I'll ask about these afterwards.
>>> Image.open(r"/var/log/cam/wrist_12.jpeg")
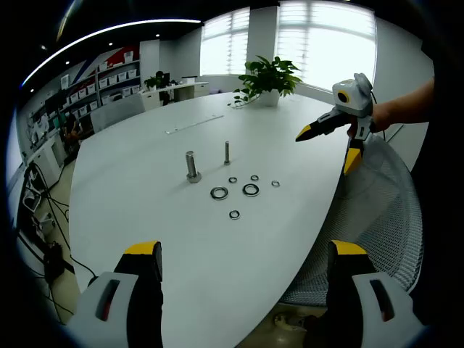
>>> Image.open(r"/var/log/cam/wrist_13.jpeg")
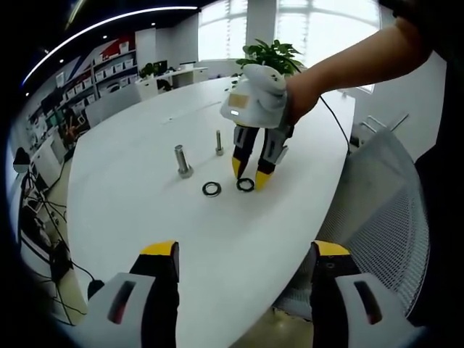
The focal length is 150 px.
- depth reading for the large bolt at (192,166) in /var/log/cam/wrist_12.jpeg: 29.9 centimeters
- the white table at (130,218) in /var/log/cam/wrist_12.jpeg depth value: 22.6 centimeters
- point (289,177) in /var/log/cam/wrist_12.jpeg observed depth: 36.6 centimeters
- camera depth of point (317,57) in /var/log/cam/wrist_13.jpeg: 164.9 centimeters
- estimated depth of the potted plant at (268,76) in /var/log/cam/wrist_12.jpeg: 80.4 centimeters
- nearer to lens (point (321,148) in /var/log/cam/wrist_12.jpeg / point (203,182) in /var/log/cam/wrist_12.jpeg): point (203,182) in /var/log/cam/wrist_12.jpeg
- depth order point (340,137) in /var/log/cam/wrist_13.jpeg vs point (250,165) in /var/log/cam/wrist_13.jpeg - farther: point (340,137) in /var/log/cam/wrist_13.jpeg
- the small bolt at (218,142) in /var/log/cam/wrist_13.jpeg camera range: 32.8 centimeters
